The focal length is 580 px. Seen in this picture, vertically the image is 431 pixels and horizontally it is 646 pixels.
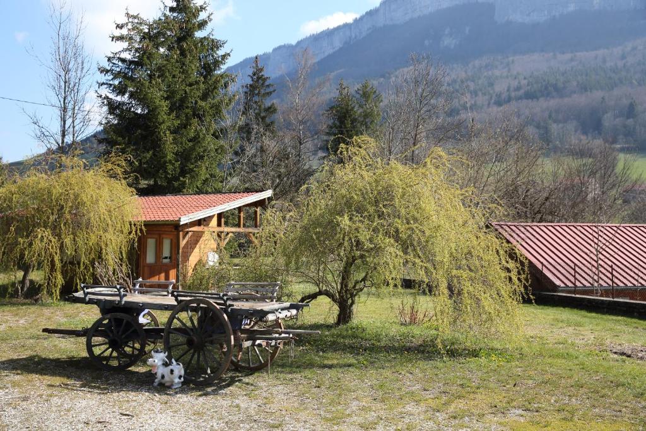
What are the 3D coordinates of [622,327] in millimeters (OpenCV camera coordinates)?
(7112, 2668, 13875)

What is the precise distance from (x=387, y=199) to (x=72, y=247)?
996 centimetres

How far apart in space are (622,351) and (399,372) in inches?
184

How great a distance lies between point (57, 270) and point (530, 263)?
1485cm

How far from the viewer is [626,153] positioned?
142 ft

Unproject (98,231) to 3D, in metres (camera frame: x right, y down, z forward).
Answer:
(-6.35, 0.45, 16.55)

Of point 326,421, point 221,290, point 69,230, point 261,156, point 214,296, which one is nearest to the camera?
point 326,421

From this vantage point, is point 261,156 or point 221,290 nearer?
point 221,290

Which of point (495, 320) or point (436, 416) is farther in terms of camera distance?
point (495, 320)

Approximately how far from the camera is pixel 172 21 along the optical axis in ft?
105

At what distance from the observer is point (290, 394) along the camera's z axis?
7.64 metres

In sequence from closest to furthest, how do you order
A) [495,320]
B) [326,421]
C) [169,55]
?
1. [326,421]
2. [495,320]
3. [169,55]

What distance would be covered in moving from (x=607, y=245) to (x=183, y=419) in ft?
61.9

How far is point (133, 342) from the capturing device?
8.84m

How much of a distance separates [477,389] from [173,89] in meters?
25.2

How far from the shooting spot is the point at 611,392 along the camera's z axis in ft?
25.7

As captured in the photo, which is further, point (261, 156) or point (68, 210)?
point (261, 156)

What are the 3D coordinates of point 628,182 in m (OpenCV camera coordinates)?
(22.23, -2.39, 42.56)

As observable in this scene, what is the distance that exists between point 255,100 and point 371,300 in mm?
28752

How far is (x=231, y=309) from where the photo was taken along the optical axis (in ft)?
25.8

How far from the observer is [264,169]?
35.4 metres

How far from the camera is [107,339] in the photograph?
29.2 ft

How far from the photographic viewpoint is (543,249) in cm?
2064
